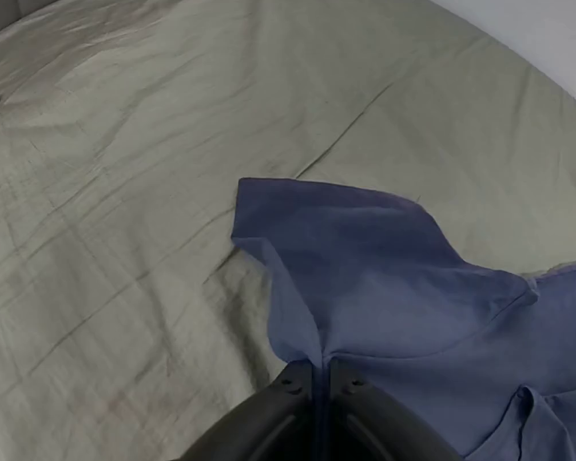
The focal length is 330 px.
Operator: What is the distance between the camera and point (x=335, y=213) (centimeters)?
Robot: Looking through the camera, point (x=335, y=213) is about 24.4 centimeters away.
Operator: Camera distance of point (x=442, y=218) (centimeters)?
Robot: Relative to the camera, point (x=442, y=218) sits at a depth of 27.8 centimeters.
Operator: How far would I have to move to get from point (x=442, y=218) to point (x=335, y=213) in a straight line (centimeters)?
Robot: The estimated distance from point (x=335, y=213) to point (x=442, y=218) is 11.2 centimeters.
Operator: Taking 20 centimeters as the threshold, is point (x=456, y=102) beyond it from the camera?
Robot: yes
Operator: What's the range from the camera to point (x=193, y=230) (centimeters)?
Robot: The estimated depth of point (x=193, y=230) from the camera is 22.5 centimeters.
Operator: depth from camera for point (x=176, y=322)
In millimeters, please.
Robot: From where the picture was taken, point (x=176, y=322) is about 190 millimeters away.
